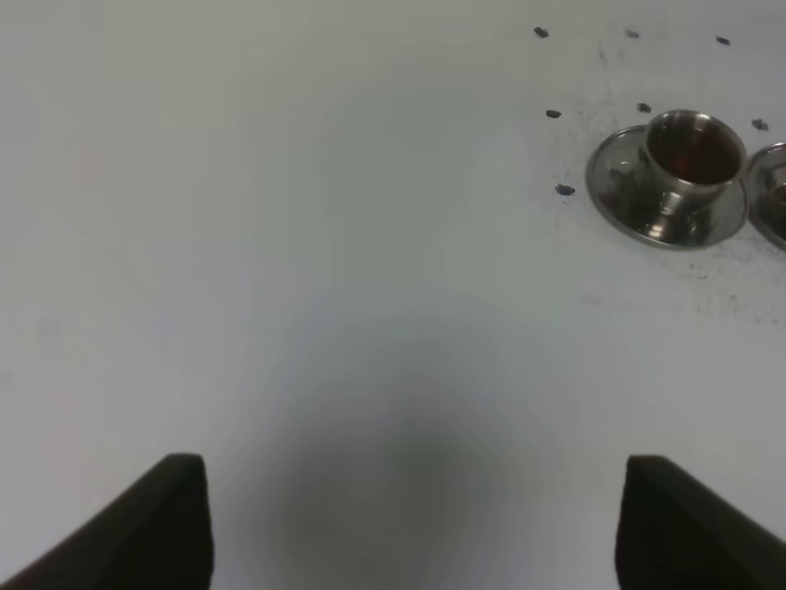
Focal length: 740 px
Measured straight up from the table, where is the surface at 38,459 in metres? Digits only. 0.000
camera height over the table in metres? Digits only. 0.329
